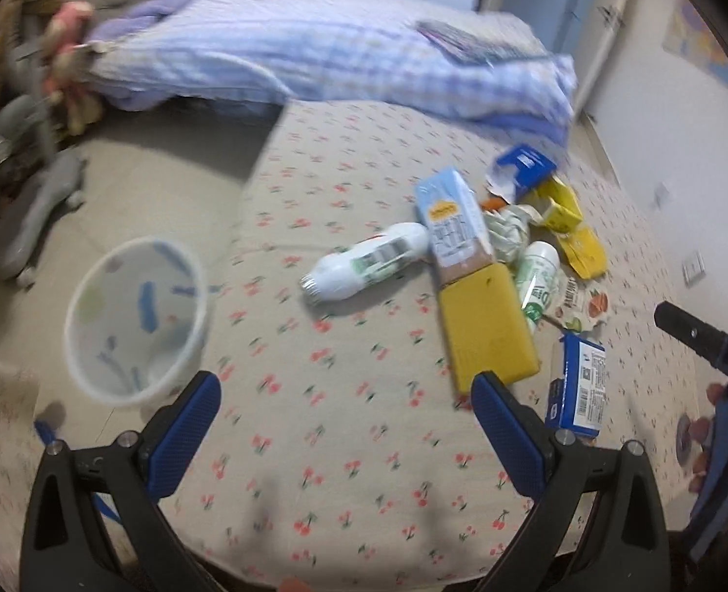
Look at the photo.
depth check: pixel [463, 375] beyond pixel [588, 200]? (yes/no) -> No
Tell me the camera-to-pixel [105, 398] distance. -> 7 inches
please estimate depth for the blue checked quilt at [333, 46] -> 16 inches
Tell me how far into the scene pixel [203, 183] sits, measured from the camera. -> 28 inches
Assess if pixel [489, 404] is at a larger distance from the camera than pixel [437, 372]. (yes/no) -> No
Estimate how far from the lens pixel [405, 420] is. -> 8 inches
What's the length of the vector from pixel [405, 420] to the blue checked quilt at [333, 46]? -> 24 inches
